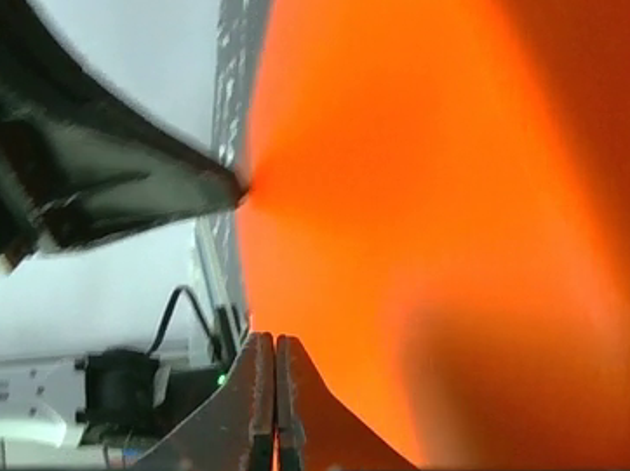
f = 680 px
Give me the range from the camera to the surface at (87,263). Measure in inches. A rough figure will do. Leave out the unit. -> 36
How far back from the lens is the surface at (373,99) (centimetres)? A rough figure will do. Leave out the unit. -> 15
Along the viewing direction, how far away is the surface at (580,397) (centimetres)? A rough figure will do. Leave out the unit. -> 9
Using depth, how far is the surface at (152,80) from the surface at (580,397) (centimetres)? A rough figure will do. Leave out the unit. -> 74
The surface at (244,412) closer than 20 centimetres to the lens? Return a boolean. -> True
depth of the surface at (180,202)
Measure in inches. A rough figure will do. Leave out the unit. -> 11
